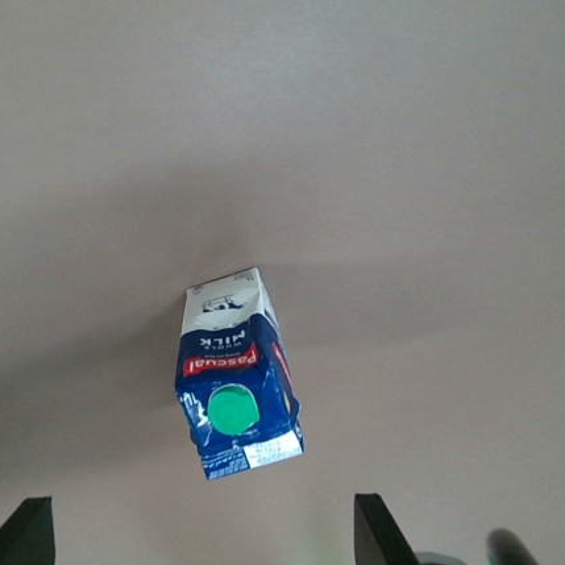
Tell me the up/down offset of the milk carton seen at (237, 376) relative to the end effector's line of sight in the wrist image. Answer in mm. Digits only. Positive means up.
1
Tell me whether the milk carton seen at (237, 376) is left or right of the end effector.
right
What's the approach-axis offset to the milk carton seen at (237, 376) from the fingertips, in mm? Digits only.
176
